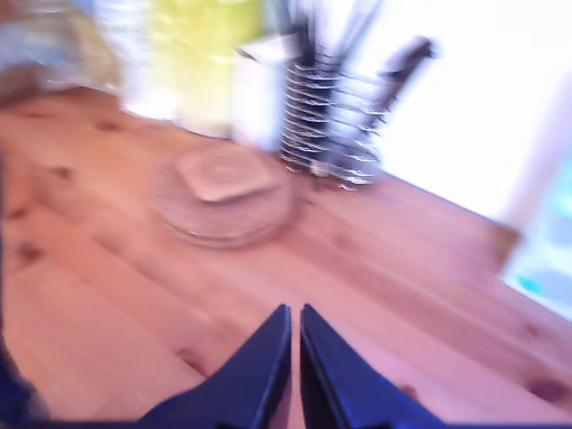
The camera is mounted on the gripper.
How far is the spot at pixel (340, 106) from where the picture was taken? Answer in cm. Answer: 70.5
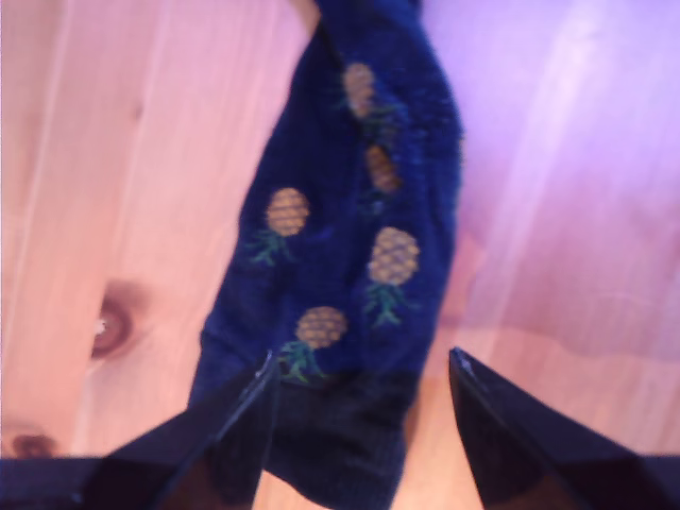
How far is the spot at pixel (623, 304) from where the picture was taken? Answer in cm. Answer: 13.7
